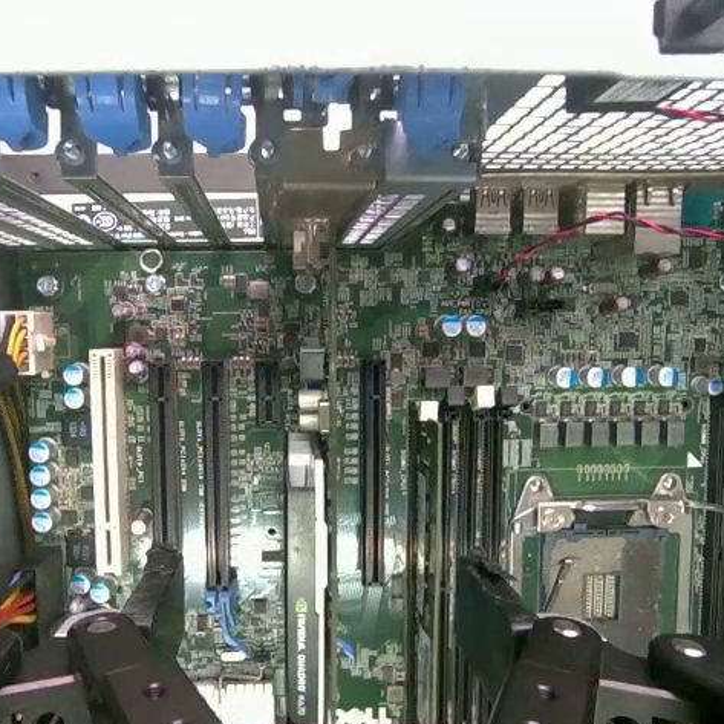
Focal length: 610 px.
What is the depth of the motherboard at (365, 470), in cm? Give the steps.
Actual span ≈ 26.6 cm
Opposite edges: (51, 491), (710, 449)
Span in pixels = √((710 - 51)² + (491 - 449)²) = 660 px
Depth = focal length · actual span / span in pixels = 610 · 26.6 / 660 = 24.6 cm
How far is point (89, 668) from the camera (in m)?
0.084
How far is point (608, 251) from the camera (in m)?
0.224
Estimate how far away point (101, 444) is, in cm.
22.7
